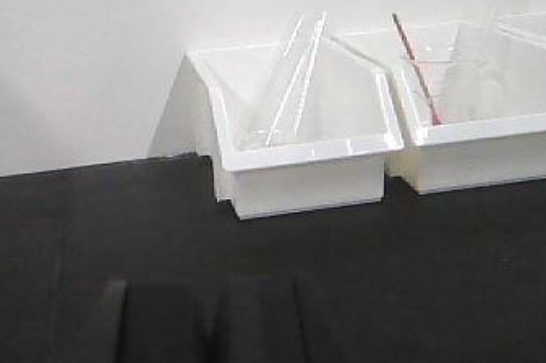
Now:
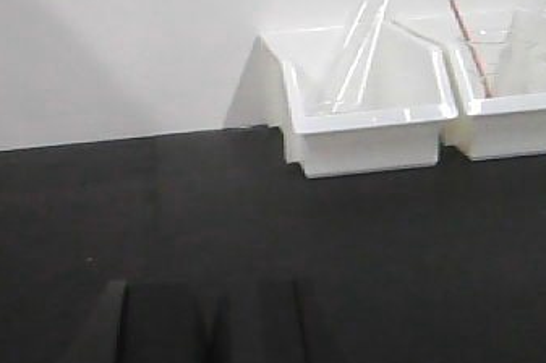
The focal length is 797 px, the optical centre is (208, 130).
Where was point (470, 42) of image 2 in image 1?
[415, 62]
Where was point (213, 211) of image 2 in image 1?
[131, 263]
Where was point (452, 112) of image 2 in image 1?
[398, 142]
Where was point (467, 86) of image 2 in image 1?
[413, 112]
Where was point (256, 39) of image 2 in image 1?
[183, 59]
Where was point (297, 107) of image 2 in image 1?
[227, 141]
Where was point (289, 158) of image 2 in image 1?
[219, 195]
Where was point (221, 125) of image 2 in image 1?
[145, 154]
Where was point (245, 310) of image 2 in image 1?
on the gripper
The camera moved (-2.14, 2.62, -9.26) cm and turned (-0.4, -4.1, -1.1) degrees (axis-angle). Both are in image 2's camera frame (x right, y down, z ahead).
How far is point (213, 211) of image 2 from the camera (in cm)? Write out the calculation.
Same point in image 1: (131, 263)
Lens distortion: small
Without the rotation = (131, 263) rotated by (0.4, 4.1, 1.1) degrees = (186, 256)
Shift in y = 256 - 211 = 45 px
Pixels from centre = 256 - 130 = 126 px
Depth = (focal length * move down - pixels from centre * move ahead) / shift = (797 * 2.62 - 126 * (-9.26)) / 45 = (2088.14 - (-1166.76)) / 45 = 3254.9 / 45 = 72.3 cm
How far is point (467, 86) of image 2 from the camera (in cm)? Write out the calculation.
Same point in image 1: (413, 112)
Lens distortion: small
Without the rotation = (413, 112) rotated by (0.4, 4.1, 1.1) degrees = (475, 111)
Shift in y = 111 - 86 = 25 px
Pixels from centre = 111 - 130 = -19 px
Depth = (focal length * move down - pixels from centre * move ahead) / shift = (797 * 2.62 - (-19) * (-9.26)) / 25 = (2088.14 - 175.94) / 25 = 1912.2 / 25 = 76.5 cm
